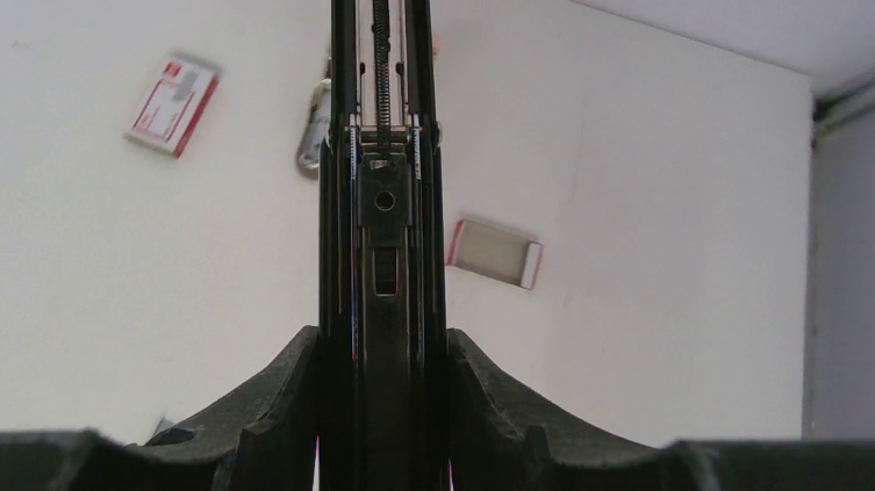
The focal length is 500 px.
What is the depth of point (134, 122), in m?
0.347
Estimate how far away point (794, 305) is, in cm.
41.6
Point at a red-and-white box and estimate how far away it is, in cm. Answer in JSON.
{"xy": [176, 98], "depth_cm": 35.4}
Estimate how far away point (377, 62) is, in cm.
11.2
